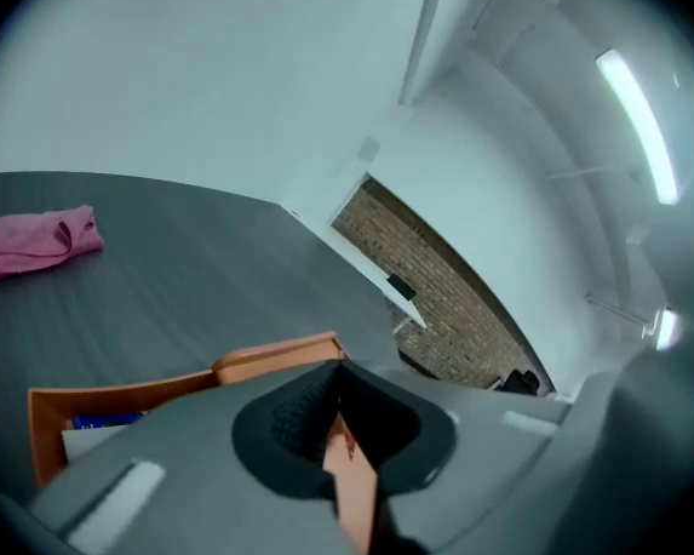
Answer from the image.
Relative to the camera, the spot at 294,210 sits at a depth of 1157 millimetres.
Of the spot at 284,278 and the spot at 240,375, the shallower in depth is the spot at 240,375.
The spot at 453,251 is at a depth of 1773 millimetres.
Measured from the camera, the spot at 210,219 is 346 millimetres away.
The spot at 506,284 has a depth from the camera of 1669 millimetres.
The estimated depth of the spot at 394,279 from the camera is 1423 millimetres.
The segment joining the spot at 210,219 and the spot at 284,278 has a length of 224 millimetres.
